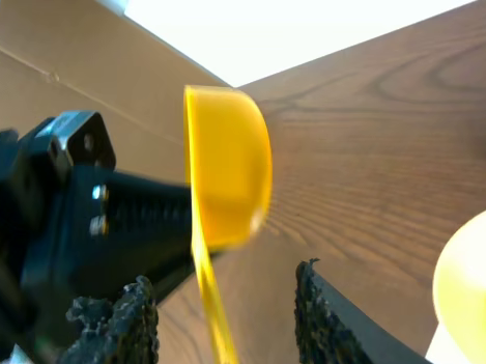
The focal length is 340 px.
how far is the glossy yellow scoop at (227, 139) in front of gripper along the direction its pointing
Approximately 5.0 cm.
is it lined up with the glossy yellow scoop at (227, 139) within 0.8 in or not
no
